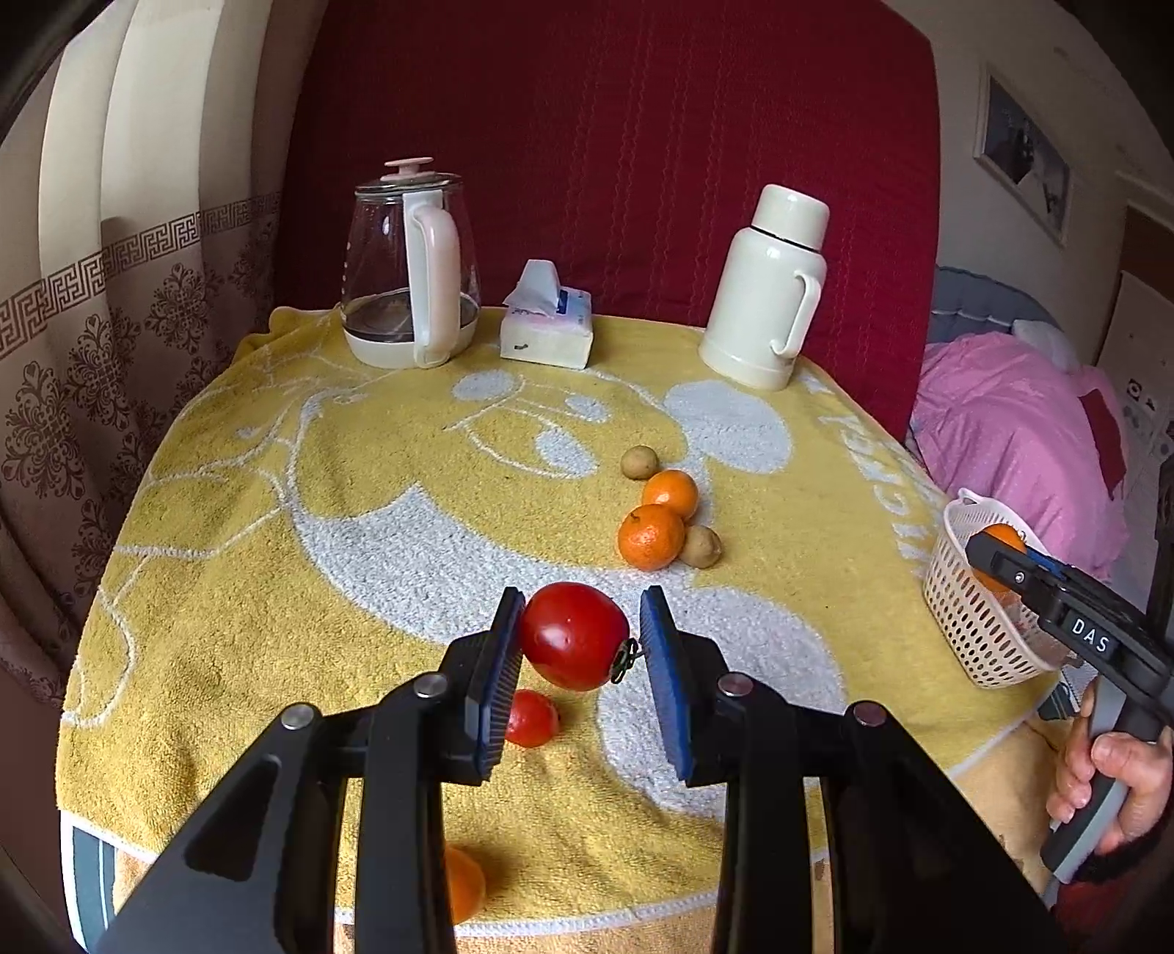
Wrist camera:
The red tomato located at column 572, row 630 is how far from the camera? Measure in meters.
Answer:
0.103 meters
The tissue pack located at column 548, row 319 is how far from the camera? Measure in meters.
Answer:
0.432 meters
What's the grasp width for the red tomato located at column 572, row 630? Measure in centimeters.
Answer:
2.5 centimeters
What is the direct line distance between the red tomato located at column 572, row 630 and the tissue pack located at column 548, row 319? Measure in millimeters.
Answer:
386 millimeters
